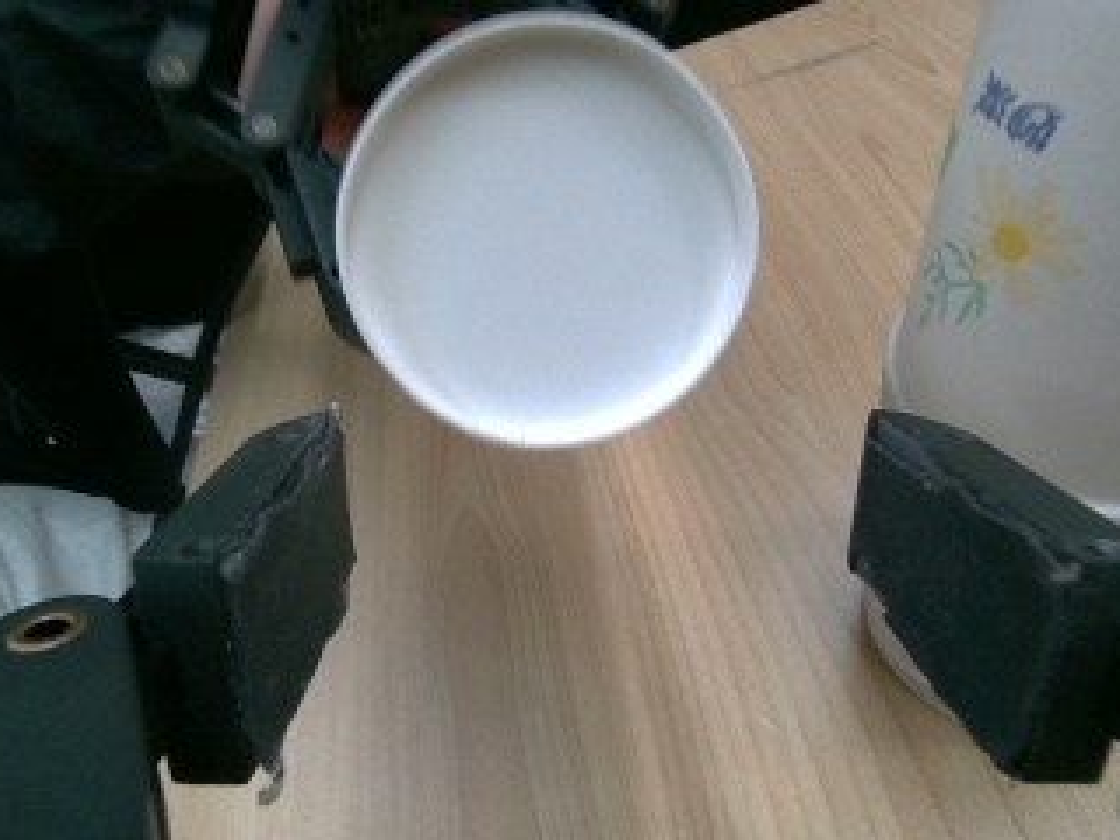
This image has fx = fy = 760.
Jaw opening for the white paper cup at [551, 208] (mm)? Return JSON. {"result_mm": 53}
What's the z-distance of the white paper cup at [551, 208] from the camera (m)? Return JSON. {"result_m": 0.096}
